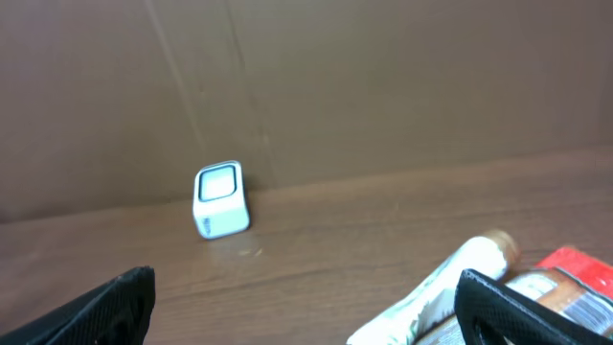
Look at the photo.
- To get my fingers lined up with the barcode near (588, 310), which way and how far do I move sideways in m? No need to be exact.
- Right: 0.25 metres
- As seen by the hand camera, should the hand move up or down to line up on the barcode near (588, 310)?
- Down
- how much further forward from the jaw tips to the barcode near (588, 310)
(Unit: m) No need to be exact.
- About 0.13 metres
